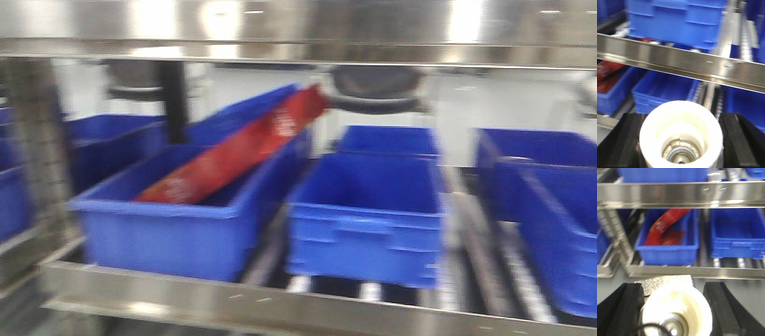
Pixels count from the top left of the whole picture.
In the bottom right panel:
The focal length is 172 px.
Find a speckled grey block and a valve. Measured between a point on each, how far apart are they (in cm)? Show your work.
Speckled grey block: pixel (664, 280), depth ≈ 11.7 cm
Valve: pixel (676, 310), depth ≈ 8.7 cm
Offset in the image plane ≈ 1.1 cm
Depth offset = 11.7 − 8.7 = 3.0 cm
Straight-line distance = √(offset in the image plane² + depth offset²) = √(1.1² + 3.0²) = 3.2 cm
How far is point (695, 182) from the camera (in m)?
0.666
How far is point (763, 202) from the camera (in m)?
0.639
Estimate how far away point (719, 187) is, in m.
0.660
